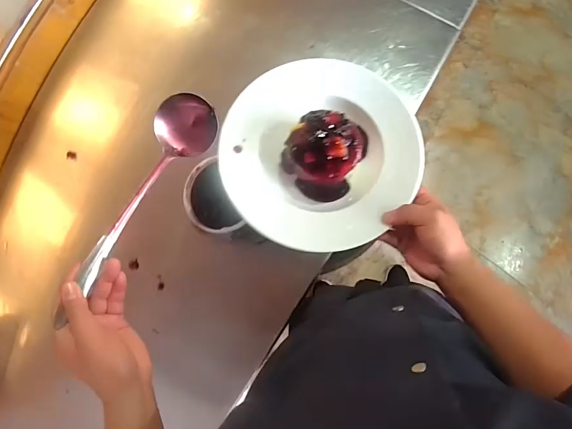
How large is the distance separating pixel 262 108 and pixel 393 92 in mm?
171

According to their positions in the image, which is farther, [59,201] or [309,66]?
[59,201]

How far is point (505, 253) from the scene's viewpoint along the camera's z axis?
1.41 metres

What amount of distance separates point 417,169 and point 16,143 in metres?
1.01

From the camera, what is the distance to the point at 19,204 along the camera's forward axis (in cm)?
89.3

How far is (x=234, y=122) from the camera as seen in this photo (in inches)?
20.12

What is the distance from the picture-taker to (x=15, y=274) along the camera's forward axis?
0.88 m

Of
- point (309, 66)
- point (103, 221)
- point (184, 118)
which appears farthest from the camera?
point (103, 221)

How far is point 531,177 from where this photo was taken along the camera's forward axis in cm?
143.2

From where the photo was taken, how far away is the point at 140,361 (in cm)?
35.5

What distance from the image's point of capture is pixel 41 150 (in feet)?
2.95

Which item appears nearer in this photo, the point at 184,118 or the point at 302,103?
the point at 184,118

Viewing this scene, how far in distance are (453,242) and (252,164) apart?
0.27 metres

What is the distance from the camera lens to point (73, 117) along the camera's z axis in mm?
888

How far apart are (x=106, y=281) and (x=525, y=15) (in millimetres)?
1933

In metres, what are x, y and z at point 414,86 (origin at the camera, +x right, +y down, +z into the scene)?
(0.262, -0.269, 0.762)

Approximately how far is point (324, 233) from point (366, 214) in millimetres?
57

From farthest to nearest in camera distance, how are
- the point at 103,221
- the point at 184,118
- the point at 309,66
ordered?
1. the point at 103,221
2. the point at 309,66
3. the point at 184,118

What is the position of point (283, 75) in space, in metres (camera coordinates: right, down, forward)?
(-0.002, -0.185, 0.506)

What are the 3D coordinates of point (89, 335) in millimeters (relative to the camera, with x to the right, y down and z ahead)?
(-179, 106, 318)

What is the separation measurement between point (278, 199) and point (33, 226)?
0.75 metres

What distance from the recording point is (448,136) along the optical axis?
1.55 metres
